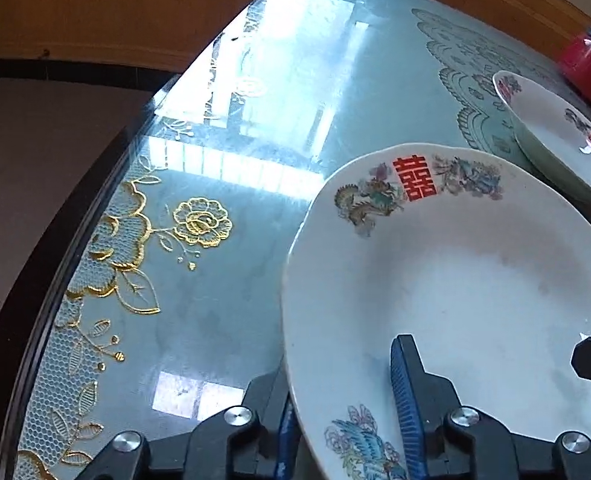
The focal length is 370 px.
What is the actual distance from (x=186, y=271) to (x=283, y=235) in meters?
0.048

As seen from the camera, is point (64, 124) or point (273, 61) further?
point (64, 124)

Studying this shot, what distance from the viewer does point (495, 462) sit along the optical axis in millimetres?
57

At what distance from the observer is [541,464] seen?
57 millimetres

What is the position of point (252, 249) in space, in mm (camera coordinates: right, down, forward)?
(-19, 4, 163)

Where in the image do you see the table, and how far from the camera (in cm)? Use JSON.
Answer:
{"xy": [244, 140], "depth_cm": 20.6}

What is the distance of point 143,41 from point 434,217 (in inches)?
64.69

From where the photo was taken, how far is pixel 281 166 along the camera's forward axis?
0.655ft

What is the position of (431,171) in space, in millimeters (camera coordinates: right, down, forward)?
(64, -33, 166)

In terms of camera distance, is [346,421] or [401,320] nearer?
[346,421]

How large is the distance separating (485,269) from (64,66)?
1980mm

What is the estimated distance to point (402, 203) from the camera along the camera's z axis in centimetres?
15.5

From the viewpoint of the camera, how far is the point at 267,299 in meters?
0.150

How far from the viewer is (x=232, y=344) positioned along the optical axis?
0.135 m

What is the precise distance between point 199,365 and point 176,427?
0.025 meters

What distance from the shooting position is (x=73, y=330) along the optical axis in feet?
0.404

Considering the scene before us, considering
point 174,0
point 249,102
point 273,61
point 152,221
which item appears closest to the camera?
point 152,221

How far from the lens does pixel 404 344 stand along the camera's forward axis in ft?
0.369
